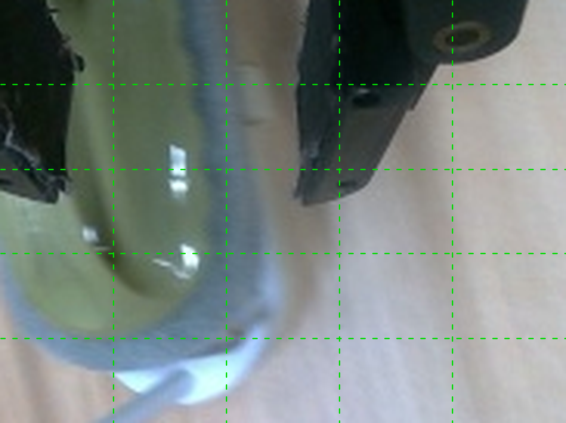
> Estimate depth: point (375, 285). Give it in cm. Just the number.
20.4
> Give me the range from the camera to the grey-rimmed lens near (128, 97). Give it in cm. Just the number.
17.0
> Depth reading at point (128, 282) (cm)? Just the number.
17.0
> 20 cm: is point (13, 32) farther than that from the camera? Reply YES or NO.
NO
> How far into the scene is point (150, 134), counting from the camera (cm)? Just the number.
17.0
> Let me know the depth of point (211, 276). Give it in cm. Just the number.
17.2
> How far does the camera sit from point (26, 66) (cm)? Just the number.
8.5
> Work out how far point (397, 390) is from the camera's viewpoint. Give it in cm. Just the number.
20.6
